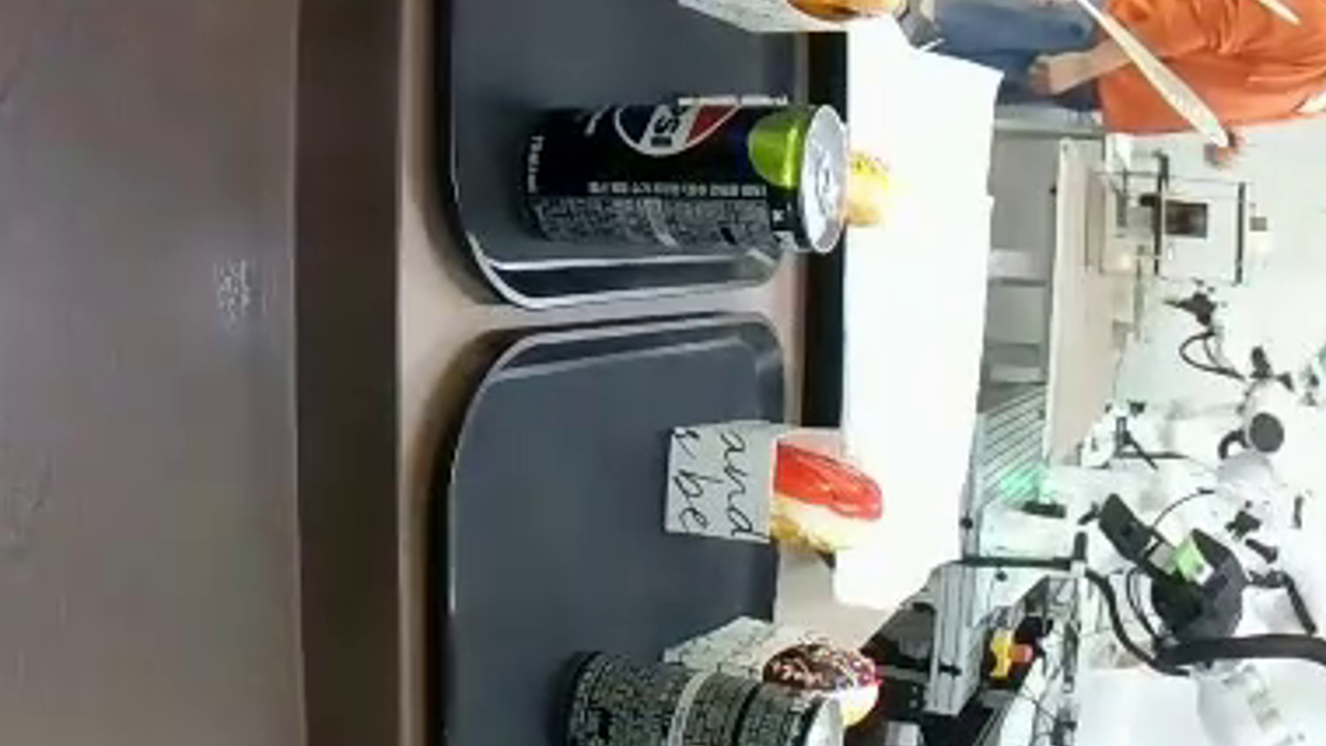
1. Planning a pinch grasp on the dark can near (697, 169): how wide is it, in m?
0.054 m
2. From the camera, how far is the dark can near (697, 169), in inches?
16.7 in
